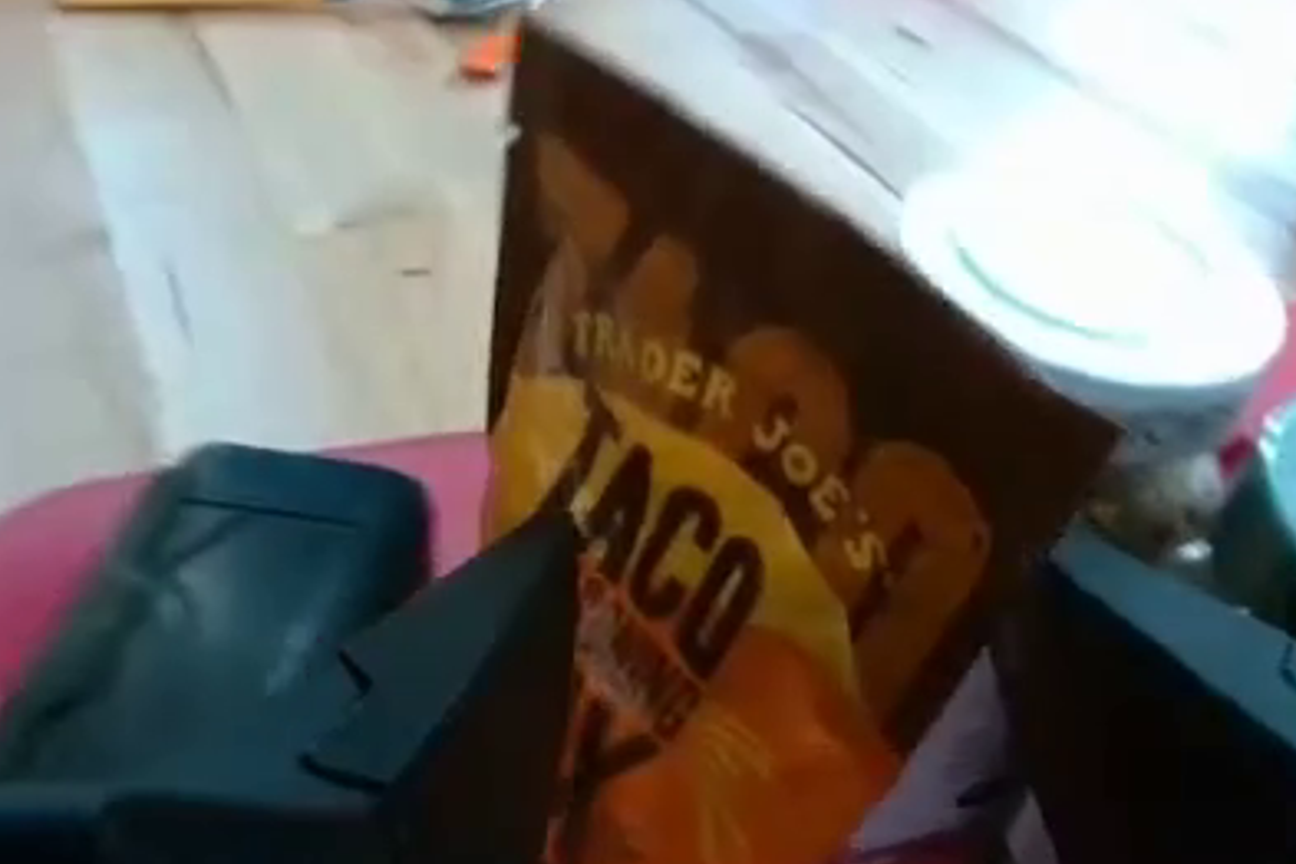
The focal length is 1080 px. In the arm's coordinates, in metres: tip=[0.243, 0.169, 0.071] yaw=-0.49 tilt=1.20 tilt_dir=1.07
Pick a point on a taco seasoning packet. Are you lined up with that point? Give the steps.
Taco seasoning packet: at (707, 591)
Where the gripper would land if it went straight down: (806, 569)
Offset right in the image ≈ -0.010 m
Offset up in the image ≈ -0.010 m
Image right, in the arm's axes = (cos(yaw), sin(yaw)) = (cos(-0.49), sin(-0.49)) = (0.882, -0.471)
Image up, in the arm's axes = (-sin(yaw), cos(yaw)) = (0.471, 0.882)
Move = offset right · image right + offset up · image up = -0.010 · (0.882, -0.471) + (-0.010) · (0.471, 0.882) = (-0.014, -0.004) m
Goal = tip + move = (0.243, 0.169) + (-0.014, -0.004) = (0.229, 0.165) m
Length of the move = √((-0.014)² + (-0.004)²) = 0.015 m
Lined up (within 0.02 m)? 0.015 < 0.02, so yes
